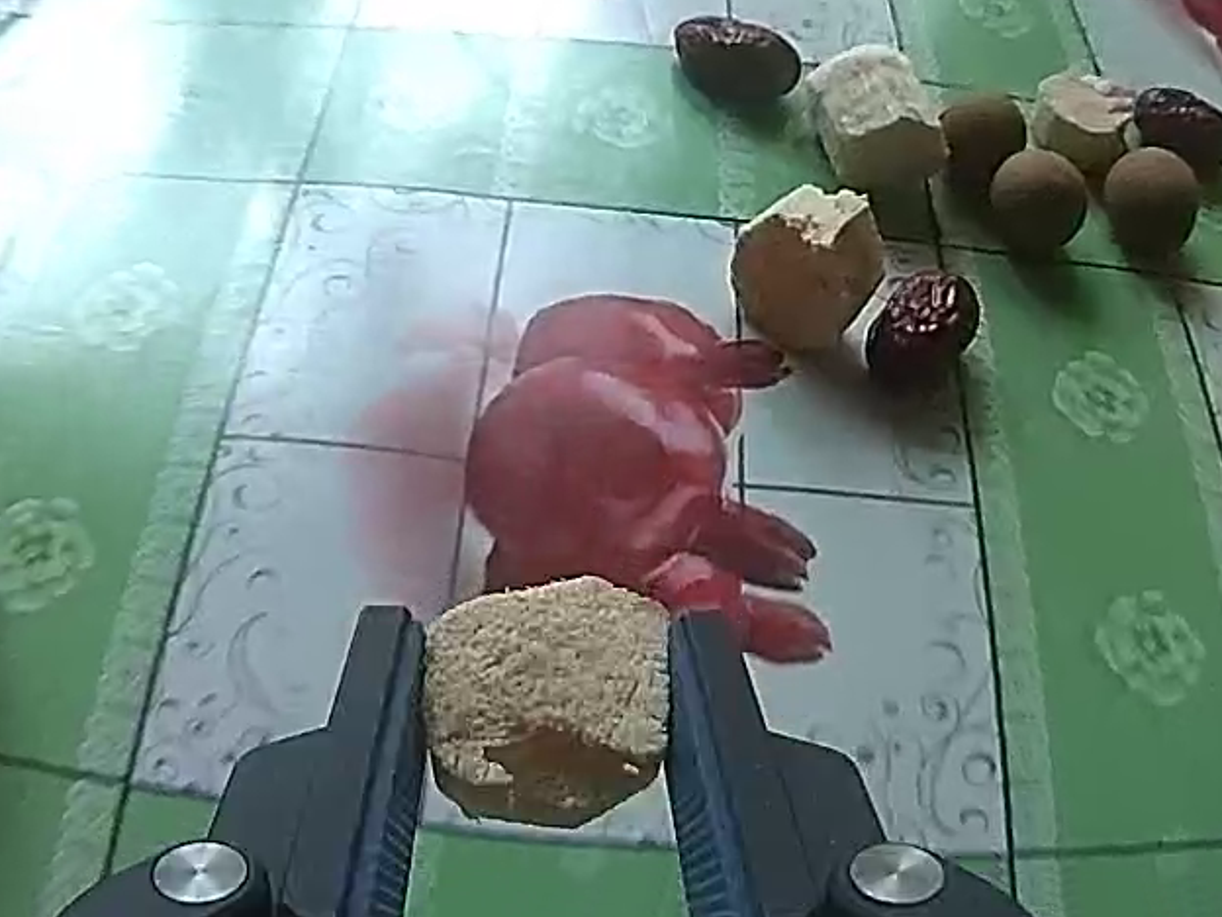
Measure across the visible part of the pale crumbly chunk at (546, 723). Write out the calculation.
Actual size ≈ 2.4 cm
Endpoints: (546, 586), (546, 827)
Apparent size = 827 − 586 = 241 px
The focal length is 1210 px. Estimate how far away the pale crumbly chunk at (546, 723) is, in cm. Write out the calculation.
Depth = focal length × actual size ÷ apparent size = 1210 × 2.4 ÷ 241 = 12.0 cm
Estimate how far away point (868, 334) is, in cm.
23.0
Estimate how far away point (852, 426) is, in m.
0.228
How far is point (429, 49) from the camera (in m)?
0.292
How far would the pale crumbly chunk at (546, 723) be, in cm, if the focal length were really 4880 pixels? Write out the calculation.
Depth = focal length × actual size ÷ apparent size = 4880 × 2.4 ÷ 241 = 48.6 cm
